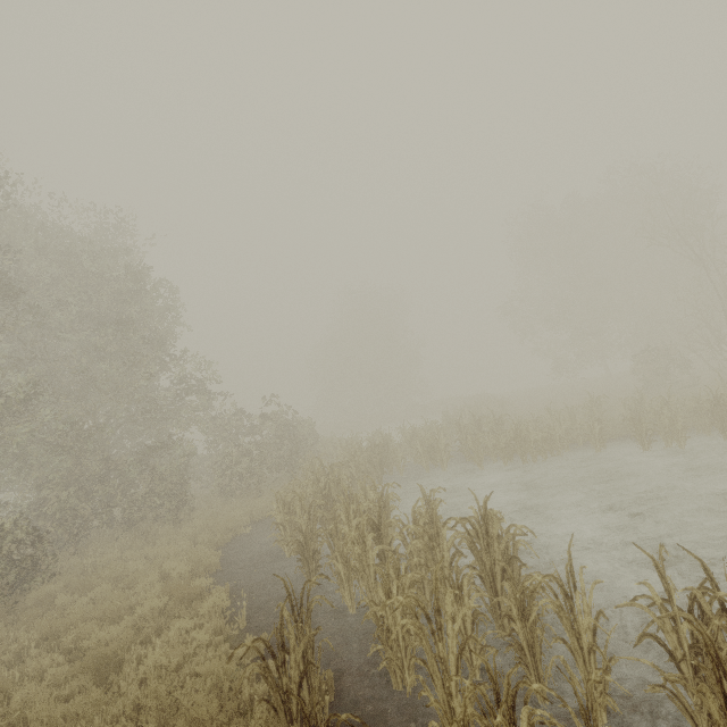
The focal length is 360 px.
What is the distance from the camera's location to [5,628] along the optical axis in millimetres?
8156

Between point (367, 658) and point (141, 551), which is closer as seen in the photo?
point (367, 658)

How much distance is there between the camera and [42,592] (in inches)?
366

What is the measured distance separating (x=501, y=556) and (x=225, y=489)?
1518cm

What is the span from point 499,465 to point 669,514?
6840 mm

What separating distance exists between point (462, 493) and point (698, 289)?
30722 mm

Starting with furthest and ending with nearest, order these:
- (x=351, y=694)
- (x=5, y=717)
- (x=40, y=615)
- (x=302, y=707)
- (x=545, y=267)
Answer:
(x=545, y=267)
(x=40, y=615)
(x=5, y=717)
(x=351, y=694)
(x=302, y=707)

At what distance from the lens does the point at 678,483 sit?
31.3 ft

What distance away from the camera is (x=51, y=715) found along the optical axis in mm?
4805

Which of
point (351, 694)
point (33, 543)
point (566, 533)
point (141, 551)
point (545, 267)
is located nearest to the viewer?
point (351, 694)

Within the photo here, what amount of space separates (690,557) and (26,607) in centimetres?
1543

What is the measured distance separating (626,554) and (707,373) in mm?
24773

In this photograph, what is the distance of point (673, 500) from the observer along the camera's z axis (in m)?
8.67

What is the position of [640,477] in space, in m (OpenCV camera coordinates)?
(7.96, 3.29, 10.46)

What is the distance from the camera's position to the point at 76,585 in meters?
9.84

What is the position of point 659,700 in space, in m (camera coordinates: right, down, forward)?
(3.23, 3.68, 3.97)

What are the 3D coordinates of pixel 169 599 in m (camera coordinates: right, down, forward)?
(-4.35, 5.30, 8.17)

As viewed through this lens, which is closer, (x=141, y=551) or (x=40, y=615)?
(x=40, y=615)

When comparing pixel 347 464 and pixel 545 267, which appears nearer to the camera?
pixel 347 464

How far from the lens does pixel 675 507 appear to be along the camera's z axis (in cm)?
832

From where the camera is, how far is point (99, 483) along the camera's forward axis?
48.8 feet
